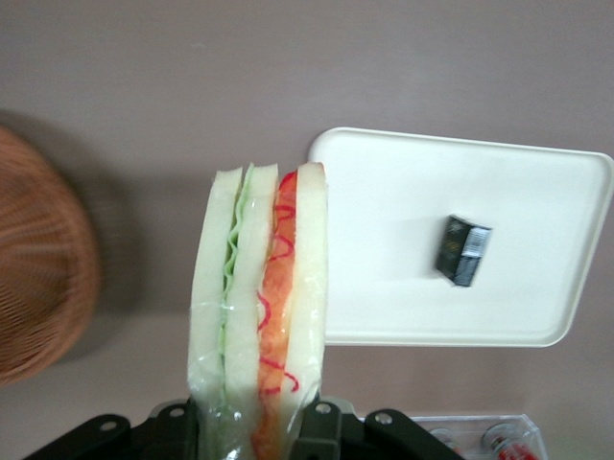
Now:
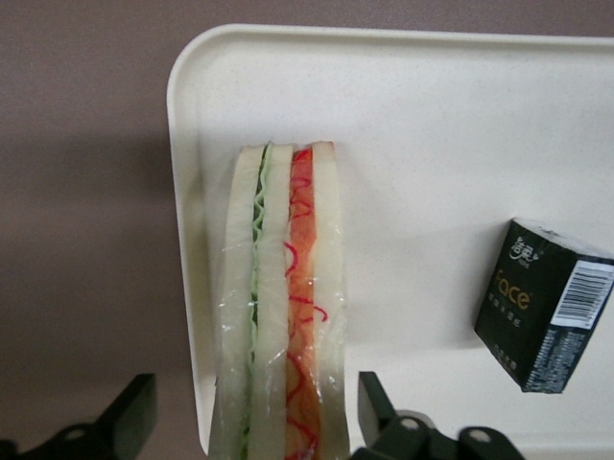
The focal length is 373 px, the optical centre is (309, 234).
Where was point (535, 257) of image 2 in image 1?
[459, 229]
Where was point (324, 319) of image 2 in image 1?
moved
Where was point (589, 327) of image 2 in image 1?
[479, 255]
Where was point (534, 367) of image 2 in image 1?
[456, 274]
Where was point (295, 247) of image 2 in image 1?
moved
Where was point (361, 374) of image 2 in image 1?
on the gripper
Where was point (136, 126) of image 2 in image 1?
[290, 164]
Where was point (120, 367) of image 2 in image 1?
hidden
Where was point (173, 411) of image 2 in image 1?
hidden
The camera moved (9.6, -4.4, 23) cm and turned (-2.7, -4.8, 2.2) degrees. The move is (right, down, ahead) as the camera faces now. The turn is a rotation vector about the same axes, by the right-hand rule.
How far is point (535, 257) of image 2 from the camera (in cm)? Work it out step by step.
Match in image 1: (459, 229)
Lens distortion: small
With the camera's turn undone = (459, 229) rotated by (2.7, 4.8, -2.2) degrees = (496, 204)
Parallax in y = 204 - 257 = -53 px
Pixels from centre = 204 - 234 = -30 px
Depth = (focal length * move down - pixels from centre * move ahead) / parallax = (373 * (-4.4) - (-30) * 23) / (-53) = (-1641.2 - (-690)) / (-53) = -951.2 / (-53) = 17.9 cm
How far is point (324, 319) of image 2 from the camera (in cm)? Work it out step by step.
Match in image 1: it moved, so can't triangulate
Estimated depth: about 12.7 cm
